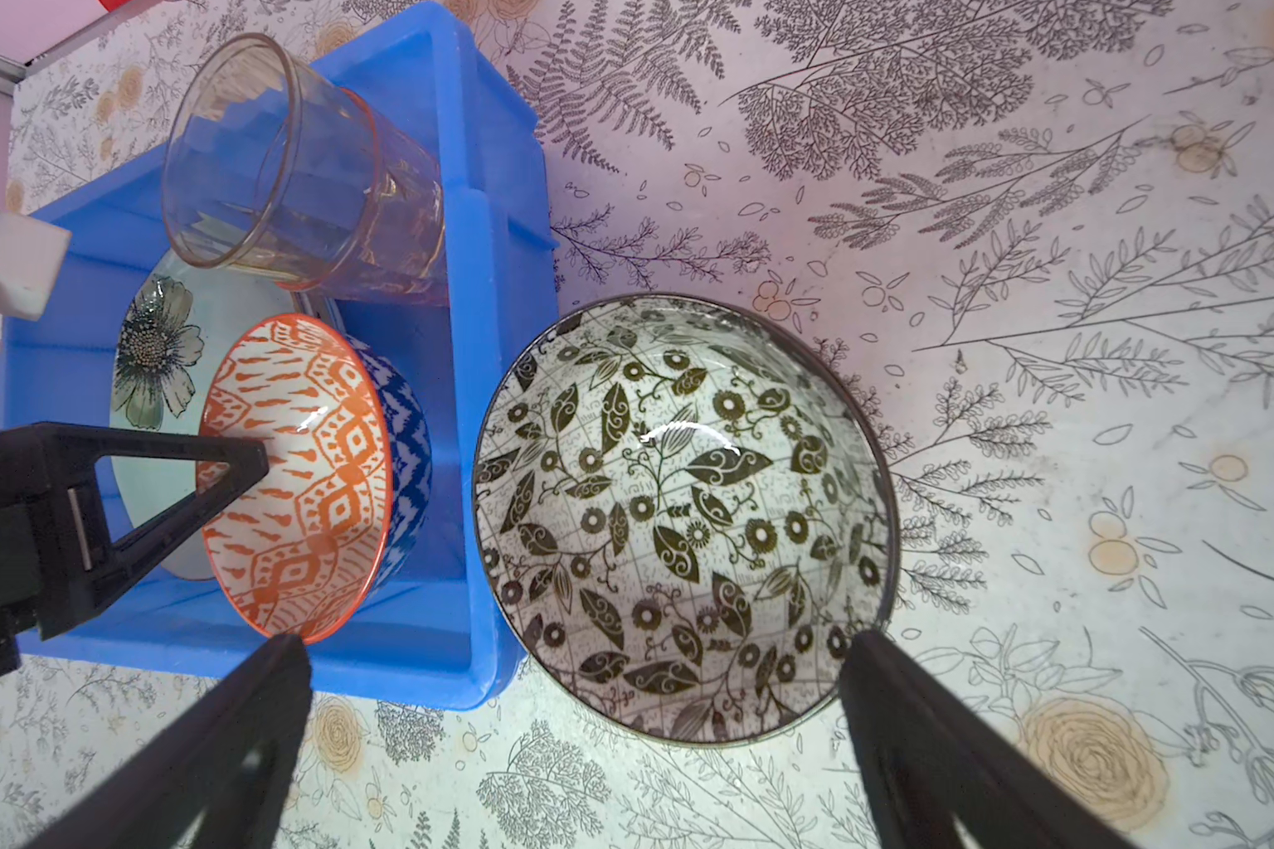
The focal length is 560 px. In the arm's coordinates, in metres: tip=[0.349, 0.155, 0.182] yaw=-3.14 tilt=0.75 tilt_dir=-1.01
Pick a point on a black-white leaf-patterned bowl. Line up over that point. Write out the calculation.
Black-white leaf-patterned bowl: pixel (688, 533)
Where the gripper would land: (711, 552)
Offset right in the image ≈ -0.008 m
Offset up in the image ≈ 0.005 m
Image right, in the arm's axes = (cos(yaw), sin(yaw)) = (cos(-3.14), sin(-3.14)) = (-1.000, -0.002)
Image up, in the arm's axes = (-sin(yaw), cos(yaw)) = (0.002, -1.000)
Move = offset right × image right + offset up × image up = -0.008 × (-1.000, -0.002) + 0.005 × (0.002, -1.000) = (0.008, -0.005) m
Target = tip + move = (0.349, 0.155) + (0.008, -0.005) = (0.357, 0.150) m
Distance to move = √(0.008² + (-0.005)²) = 0.009 m
Lined up already (within 0.02 m)? 0.009 < 0.02, so yes
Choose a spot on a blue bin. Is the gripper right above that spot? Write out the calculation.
Blue bin: pixel (428, 647)
Where the gripper would land: (711, 552)
Offset right in the image ≈ -0.106 m
Offset up in the image ≈ -0.038 m
Image right, in the arm's axes = (cos(yaw), sin(yaw)) = (cos(-3.14), sin(-3.14)) = (-1.000, -0.002)
Image up, in the arm's axes = (-sin(yaw), cos(yaw)) = (0.002, -1.000)
Move = offset right × image right + offset up × image up = -0.106 × (-1.000, -0.002) + (-0.038) × (0.002, -1.000) = (0.106, 0.038) m
Target = tip + move = (0.349, 0.155) + (0.106, 0.038) = (0.455, 0.193) m
Distance to move = √(0.106² + 0.038²) = 0.113 m
Lined up (within 0.02 m)? 0.113 ≥ 0.02, so no
